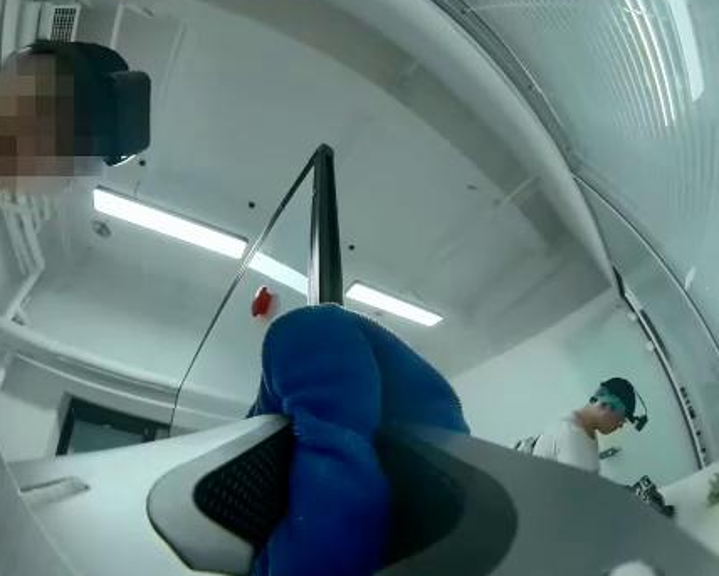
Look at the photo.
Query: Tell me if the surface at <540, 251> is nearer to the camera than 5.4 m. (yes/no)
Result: yes
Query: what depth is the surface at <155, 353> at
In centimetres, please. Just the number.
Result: 173.4
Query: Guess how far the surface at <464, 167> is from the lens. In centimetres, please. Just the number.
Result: 167.9
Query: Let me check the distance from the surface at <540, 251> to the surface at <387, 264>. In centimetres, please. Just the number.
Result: 164.8
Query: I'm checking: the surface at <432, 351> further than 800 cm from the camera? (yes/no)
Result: no
